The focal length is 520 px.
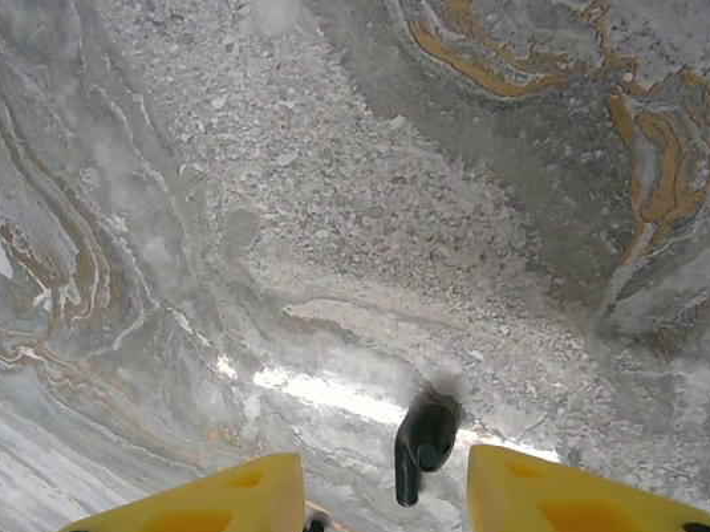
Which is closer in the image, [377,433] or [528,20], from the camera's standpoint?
[528,20]

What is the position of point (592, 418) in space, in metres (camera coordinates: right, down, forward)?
(0.056, 0.036, 0.118)

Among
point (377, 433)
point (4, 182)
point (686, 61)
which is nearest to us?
point (686, 61)

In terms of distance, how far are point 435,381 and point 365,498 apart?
1.71 inches

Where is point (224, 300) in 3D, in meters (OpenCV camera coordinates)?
(-0.036, 0.010, 0.146)

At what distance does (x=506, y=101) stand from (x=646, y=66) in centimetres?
2.7

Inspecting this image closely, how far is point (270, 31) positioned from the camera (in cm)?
12.4

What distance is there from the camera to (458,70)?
0.11 metres

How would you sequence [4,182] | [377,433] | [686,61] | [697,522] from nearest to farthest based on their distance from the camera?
1. [697,522]
2. [686,61]
3. [377,433]
4. [4,182]

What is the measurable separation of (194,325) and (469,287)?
0.08 meters

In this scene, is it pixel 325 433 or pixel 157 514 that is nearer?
pixel 157 514

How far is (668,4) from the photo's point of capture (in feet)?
0.32

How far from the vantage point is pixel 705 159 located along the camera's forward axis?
0.326 ft

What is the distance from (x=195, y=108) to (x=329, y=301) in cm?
6.1

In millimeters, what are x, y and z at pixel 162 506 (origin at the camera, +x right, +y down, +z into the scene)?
(-27, 33, 72)

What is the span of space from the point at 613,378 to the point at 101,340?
14.8 centimetres

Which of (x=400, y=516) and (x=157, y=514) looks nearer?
(x=157, y=514)

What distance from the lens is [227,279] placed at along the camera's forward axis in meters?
0.14

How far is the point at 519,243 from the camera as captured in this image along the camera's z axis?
11.5 centimetres

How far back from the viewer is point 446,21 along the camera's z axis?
11.0 cm

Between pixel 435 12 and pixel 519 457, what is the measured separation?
3.56 inches

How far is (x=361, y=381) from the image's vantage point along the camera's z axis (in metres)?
0.14

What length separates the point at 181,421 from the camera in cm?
16.3
